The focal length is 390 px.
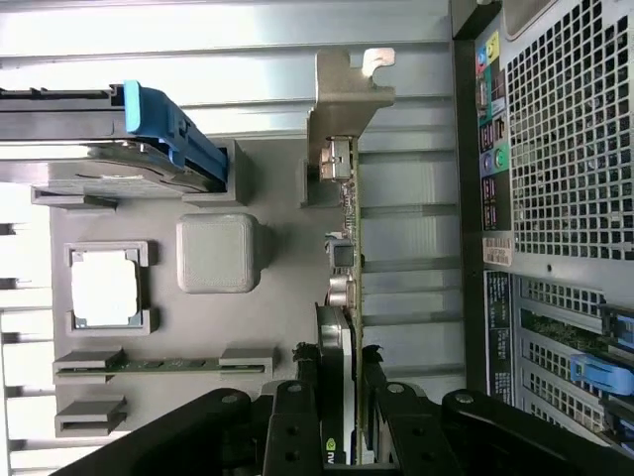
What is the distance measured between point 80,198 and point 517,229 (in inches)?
10.47

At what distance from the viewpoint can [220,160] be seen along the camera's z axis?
22.7cm

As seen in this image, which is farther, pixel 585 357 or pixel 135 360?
pixel 135 360

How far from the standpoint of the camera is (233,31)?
28.8 cm

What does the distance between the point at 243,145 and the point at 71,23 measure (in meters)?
0.16

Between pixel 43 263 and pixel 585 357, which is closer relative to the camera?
pixel 585 357

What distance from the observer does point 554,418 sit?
0.23m

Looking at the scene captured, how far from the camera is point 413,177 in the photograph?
0.29 m

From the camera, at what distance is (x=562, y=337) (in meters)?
0.22

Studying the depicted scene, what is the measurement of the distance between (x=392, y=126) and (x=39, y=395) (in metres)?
0.34

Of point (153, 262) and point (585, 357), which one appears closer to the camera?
point (585, 357)

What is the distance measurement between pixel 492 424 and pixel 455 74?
0.25 m

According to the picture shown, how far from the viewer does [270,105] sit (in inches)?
11.42

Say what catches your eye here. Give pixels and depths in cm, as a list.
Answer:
- case (566,130): 18.1 cm
- plain grey fixture tray (278,297): 28.9 cm
- gpu (351,248): 14.6 cm

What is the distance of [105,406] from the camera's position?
0.27 m

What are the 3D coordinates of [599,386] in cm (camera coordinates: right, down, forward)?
(11.7, 5.9, 15.9)

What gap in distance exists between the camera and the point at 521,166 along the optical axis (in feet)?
0.72

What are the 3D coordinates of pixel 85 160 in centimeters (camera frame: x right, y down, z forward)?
(-8.1, -2.9, 13.7)
